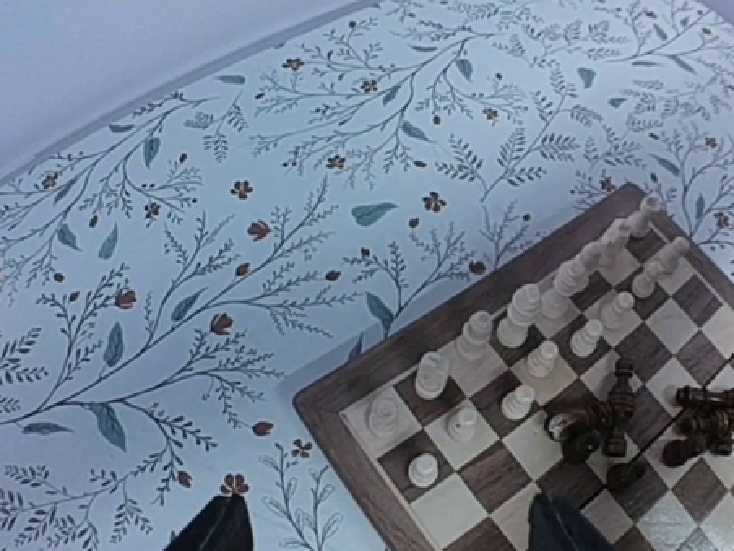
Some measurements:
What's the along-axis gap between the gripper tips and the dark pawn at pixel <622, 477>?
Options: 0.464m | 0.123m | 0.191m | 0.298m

0.123m

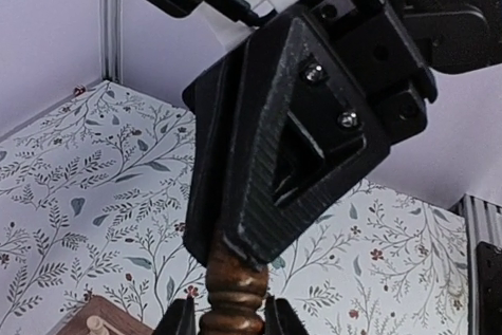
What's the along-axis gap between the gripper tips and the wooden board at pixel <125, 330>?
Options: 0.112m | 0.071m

0.112m

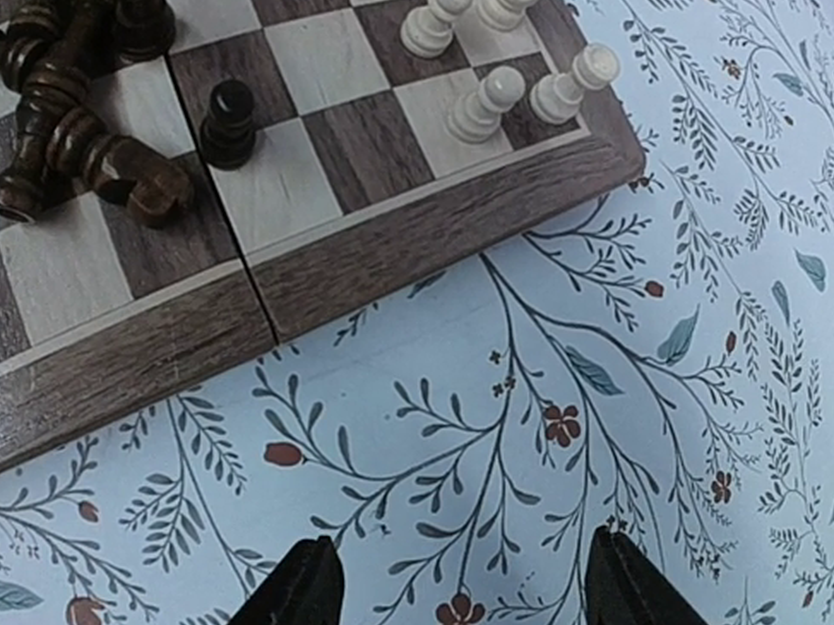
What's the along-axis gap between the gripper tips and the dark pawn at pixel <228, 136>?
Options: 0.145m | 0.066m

0.066m

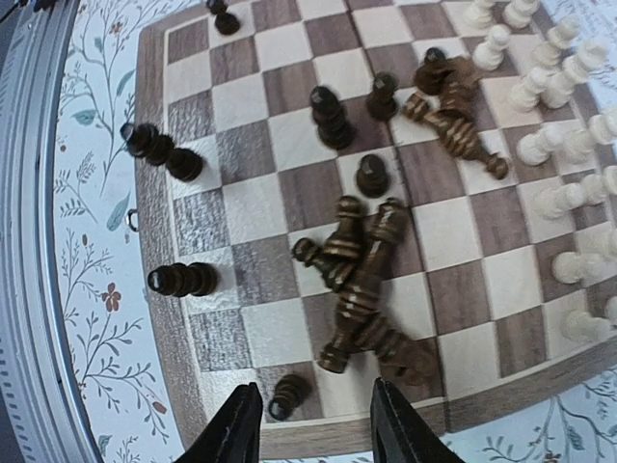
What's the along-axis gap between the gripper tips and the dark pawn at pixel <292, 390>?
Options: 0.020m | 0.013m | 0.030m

0.030m

